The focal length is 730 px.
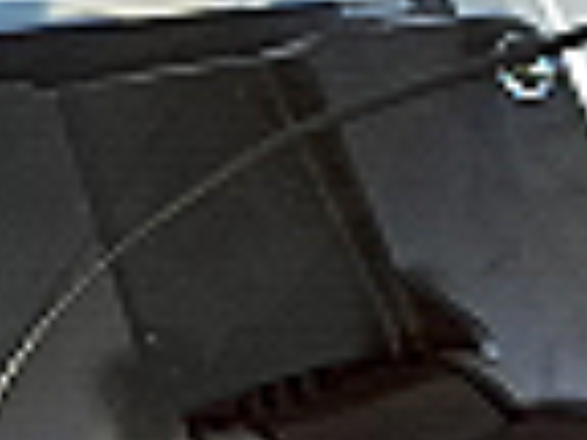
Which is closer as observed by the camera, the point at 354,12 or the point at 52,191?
the point at 52,191

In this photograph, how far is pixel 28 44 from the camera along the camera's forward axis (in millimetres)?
731

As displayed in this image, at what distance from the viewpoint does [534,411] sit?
0.39m

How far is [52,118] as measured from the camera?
0.46 metres

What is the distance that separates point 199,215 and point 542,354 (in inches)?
10.24

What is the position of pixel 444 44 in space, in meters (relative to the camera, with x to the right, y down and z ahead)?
(0.114, -0.137, 0.621)

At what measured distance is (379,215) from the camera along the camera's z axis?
0.54 metres

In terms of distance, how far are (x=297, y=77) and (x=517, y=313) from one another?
235 millimetres

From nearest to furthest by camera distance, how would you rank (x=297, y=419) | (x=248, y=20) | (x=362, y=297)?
(x=297, y=419) → (x=362, y=297) → (x=248, y=20)

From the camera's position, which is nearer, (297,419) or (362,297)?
(297,419)

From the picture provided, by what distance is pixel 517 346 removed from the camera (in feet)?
1.80

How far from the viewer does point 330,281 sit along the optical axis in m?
0.53

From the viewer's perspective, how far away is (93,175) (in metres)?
0.49

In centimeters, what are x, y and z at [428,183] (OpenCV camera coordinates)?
(9.5, -2.6, 56.7)

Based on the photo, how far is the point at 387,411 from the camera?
15.68 inches

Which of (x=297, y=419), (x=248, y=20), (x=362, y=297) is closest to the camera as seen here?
(x=297, y=419)

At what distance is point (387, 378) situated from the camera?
0.45m

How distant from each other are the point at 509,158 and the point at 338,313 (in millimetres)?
191

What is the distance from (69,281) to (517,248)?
0.33 metres

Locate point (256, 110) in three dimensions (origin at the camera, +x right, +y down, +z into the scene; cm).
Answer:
(-3.0, -8.5, 57.7)

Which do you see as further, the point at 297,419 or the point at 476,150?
the point at 476,150

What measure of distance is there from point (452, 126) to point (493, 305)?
0.460 ft

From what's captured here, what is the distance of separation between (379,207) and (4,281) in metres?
0.27
